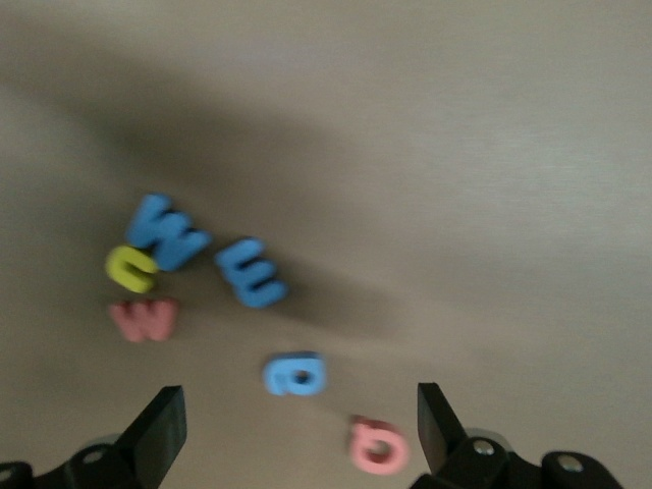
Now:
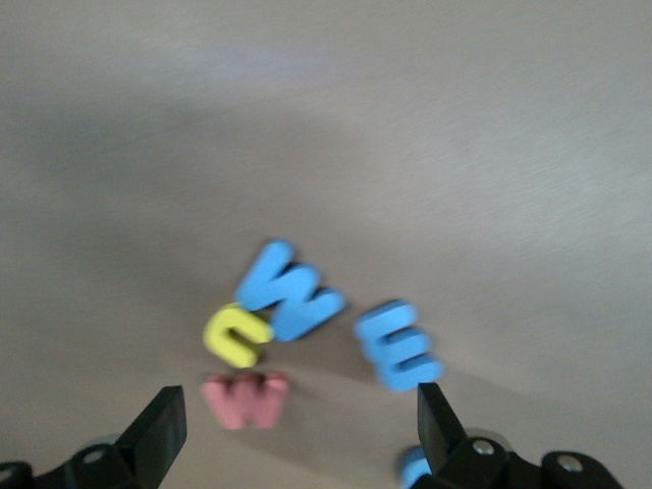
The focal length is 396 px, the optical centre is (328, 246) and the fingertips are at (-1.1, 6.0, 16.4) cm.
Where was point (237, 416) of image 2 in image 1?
[136, 331]
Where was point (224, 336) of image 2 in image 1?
[121, 268]
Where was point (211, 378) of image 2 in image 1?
[113, 301]
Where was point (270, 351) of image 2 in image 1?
[159, 280]
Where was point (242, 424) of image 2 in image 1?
[140, 337]
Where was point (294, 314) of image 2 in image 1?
[172, 250]
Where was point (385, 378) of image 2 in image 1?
[242, 296]
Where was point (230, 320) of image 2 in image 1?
[124, 255]
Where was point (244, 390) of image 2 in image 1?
[140, 310]
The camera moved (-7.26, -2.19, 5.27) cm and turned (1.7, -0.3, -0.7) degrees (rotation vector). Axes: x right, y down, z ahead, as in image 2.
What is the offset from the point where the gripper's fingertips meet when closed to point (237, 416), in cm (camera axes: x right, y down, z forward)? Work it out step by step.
Same point in image 1: (136, 331)
Lens distortion: small
Corrected for the turn = (136, 331) rotated by (-1.7, 0.3, 0.7) degrees = (136, 341)
Parallax in x = 136 - 237 = -101 px
Pixels from centre = 136 - 328 = -192 px
Depth = (focal length * move right - pixels from centre * move ahead) / parallax = (396 * (-7.26) - (-192) * 5.27) / (-101) = (-2874.96 - (-1011.84)) / (-101) = -1863.12 / (-101) = 18.4 cm
Right of the camera = (x - centre x) * depth / focal length = (237 - 328) * 18.4 / 396 = -4.2 cm
Down from the camera = (y - centre y) * depth / focal length = (416 - 246) * 18.4 / 396 = 7.9 cm
From the fingertips = (right, down, depth) - fingertips = (-4.2, 7.9, 18.4) - (-1.1, 6.0, 16.4) = (-3.1, 1.9, 2.0) cm
Would closing now pinch that exact spot? no
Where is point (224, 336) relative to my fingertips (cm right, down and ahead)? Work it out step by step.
Same point in image 1: (121, 268)
Lens distortion: small
Corrected for the turn = (121, 268) rotated by (-1.7, 0.3, 0.7) degrees = (123, 277)
Parallax in x = 123 - 224 = -101 px
Pixels from centre = 123 - 328 = -205 px
Depth = (focal length * move right - pixels from centre * move ahead) / parallax = (396 * (-7.26) - (-205) * 5.27) / (-101) = (-2874.96 - (-1080.35)) / (-101) = -1794.61 / (-101) = 17.8 cm
Right of the camera = (x - centre x) * depth / focal length = (224 - 328) * 17.8 / 396 = -4.7 cm
Down from the camera = (y - centre y) * depth / focal length = (336 - 246) * 17.8 / 396 = 4.0 cm
From the fingertips = (right, down, depth) - fingertips = (-4.7, 4.0, 17.8) - (-1.1, 6.0, 16.4) = (-3.6, -2.0, 1.4) cm
Would closing now pinch that exact spot? no
